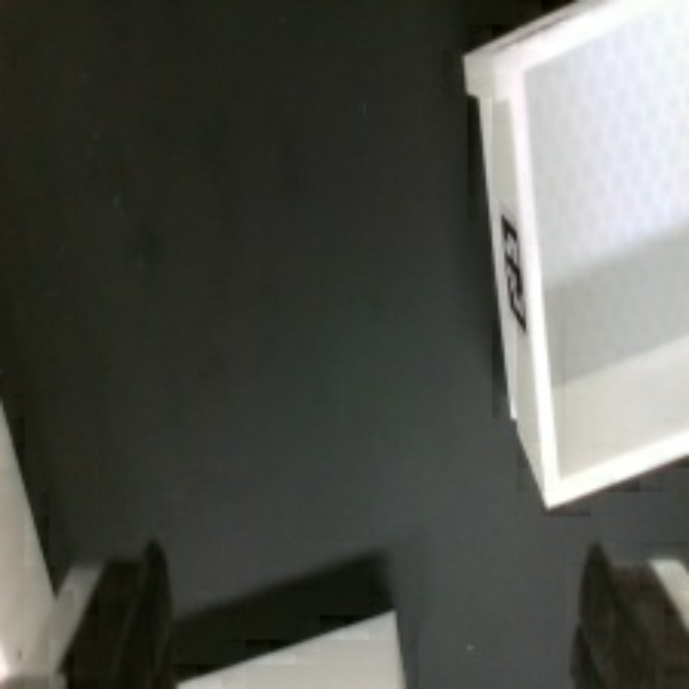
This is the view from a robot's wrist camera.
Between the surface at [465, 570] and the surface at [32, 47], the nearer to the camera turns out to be the surface at [32, 47].
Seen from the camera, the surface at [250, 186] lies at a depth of 187 mm.
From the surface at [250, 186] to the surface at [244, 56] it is 26 mm.
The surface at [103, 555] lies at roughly 218 mm from the camera.
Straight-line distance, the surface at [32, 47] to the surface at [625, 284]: 230 mm.
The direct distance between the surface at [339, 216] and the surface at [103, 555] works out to 137 mm.
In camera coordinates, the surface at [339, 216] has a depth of 188 mm.
